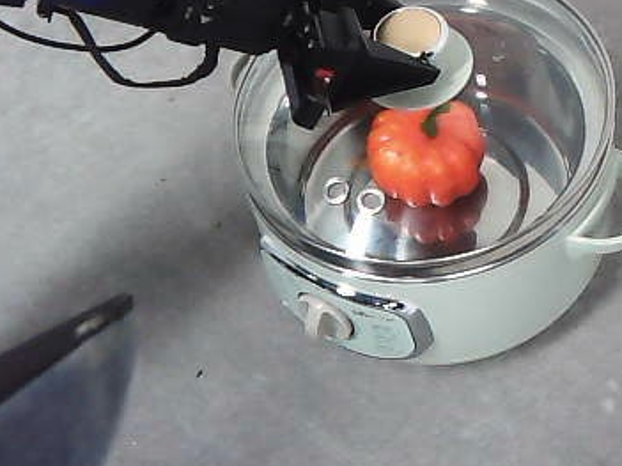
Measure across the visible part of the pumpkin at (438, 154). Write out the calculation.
True size ≈ 7.9 cm
Edge pixels: (368, 164), (484, 149)
Size in pixels = √((484 - 368)² + (164 - 149)²) = 117 px
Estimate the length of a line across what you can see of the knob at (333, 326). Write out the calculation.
True size ≈ 3.1 cm
Edge pixels: (306, 313), (352, 336)
Size in pixels = √((352 - 306)² + (336 - 313)²) = 51 px
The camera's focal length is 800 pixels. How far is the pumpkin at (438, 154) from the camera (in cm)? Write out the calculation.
Depth = focal length × true size / size in pixels = 800 × 7.9 / 117 = 54.0 cm
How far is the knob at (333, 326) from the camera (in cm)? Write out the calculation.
Depth = focal length × true size / size in pixels = 800 × 3.1 / 51 = 48.6 cm
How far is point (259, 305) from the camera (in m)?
0.59
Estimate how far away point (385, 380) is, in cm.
54.4
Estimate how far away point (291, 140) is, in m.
0.56
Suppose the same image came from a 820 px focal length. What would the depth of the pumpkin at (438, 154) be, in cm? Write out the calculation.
Depth = focal length × true size / size in pixels = 820 × 7.9 / 117 = 55.4 cm
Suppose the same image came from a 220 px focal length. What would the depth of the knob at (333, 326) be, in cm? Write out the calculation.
Depth = focal length × true size / size in pixels = 220 × 3.1 / 51 = 13.4 cm
